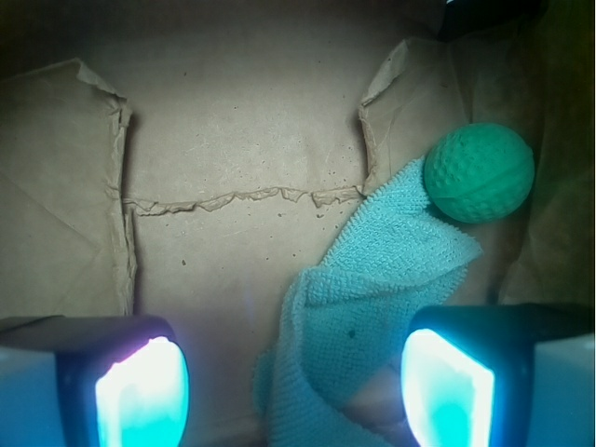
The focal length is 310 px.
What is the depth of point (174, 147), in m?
0.13
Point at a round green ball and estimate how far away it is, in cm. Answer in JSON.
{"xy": [479, 169], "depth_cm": 10.6}
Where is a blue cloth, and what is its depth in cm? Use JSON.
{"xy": [396, 261], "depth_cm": 12.1}
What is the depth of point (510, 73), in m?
0.12
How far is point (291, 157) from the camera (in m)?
0.13
